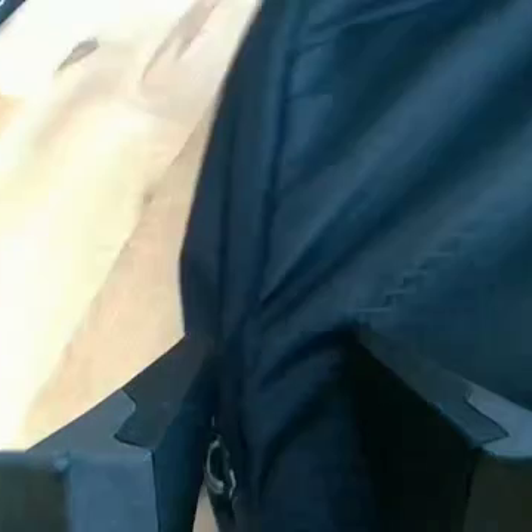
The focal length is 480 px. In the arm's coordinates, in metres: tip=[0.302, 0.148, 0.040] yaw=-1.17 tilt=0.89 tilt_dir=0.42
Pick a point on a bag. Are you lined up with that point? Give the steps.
Bag: pixel (281, 399)
Spot straight below the gripper: (282, 353)
Gap right in the picture ≈ -0.001 m
Gap up in the picture ≈ -0.009 m
Picture right, in the arm's axes = (cos(yaw), sin(yaw)) = (cos(-1.17), sin(-1.17)) = (0.390, -0.921)
Picture up, in the arm's axes = (-sin(yaw), cos(yaw)) = (0.921, 0.390)
Move = gap right × picture right + gap up × picture up = -0.001 × (0.390, -0.921) + (-0.009) × (0.921, 0.390) = (-0.009, -0.003) m
Goal = tip + move = (0.302, 0.148) + (-0.009, -0.003) = (0.293, 0.145) m
Length of the move = √((-0.009)² + (-0.003)²) = 0.009 m
Lined up (within 0.02 m)? 0.009 < 0.02, so yes
